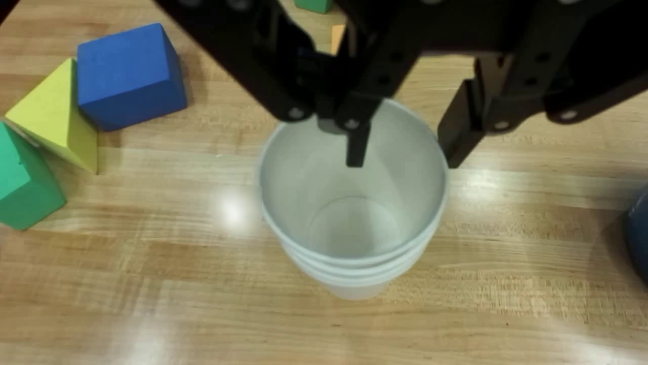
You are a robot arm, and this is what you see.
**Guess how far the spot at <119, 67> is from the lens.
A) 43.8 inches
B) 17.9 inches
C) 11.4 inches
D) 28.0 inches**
C

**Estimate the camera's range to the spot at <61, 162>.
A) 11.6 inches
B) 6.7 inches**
A

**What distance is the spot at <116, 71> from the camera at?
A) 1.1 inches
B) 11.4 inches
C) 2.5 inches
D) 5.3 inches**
B

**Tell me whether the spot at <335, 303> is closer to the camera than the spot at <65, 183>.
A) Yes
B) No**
A

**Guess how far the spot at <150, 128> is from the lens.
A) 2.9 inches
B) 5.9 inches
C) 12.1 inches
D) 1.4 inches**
C

